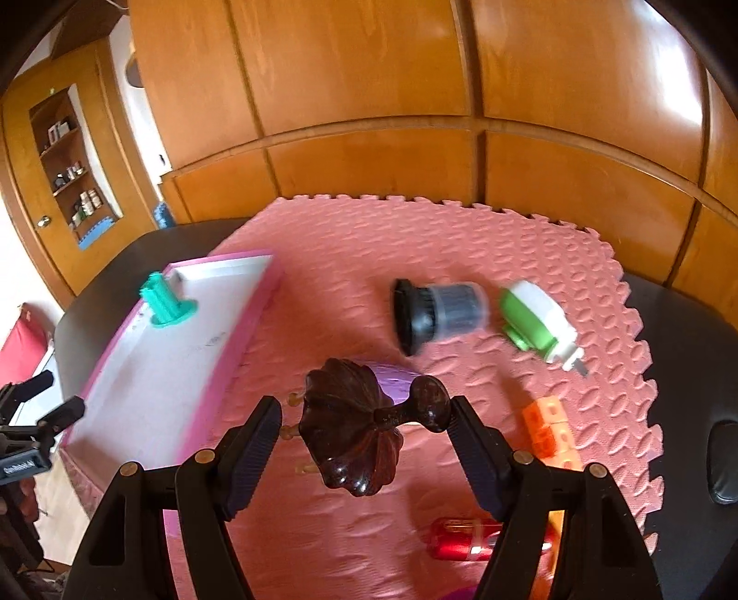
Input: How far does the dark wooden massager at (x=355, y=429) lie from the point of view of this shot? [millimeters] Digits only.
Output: 103
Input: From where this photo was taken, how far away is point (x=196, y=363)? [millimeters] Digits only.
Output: 237
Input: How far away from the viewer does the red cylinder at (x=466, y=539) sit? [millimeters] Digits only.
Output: 102
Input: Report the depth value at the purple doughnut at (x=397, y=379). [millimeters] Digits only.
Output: 174
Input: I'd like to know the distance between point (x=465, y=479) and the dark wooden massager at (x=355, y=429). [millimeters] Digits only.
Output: 96
